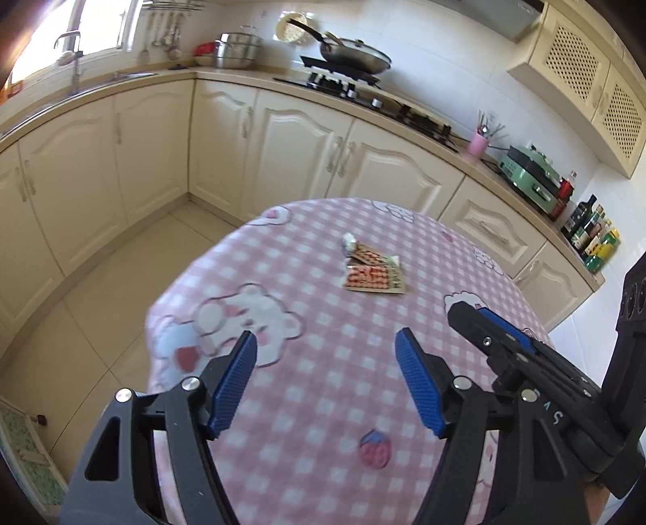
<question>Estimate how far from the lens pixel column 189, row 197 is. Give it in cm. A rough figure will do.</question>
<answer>129</answer>
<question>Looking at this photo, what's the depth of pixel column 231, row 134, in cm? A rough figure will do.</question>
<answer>93</answer>
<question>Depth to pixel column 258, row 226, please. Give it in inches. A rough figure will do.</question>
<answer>11</answer>
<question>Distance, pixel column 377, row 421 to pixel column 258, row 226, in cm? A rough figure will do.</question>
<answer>23</answer>
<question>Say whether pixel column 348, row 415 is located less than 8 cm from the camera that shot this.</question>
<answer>No.</answer>
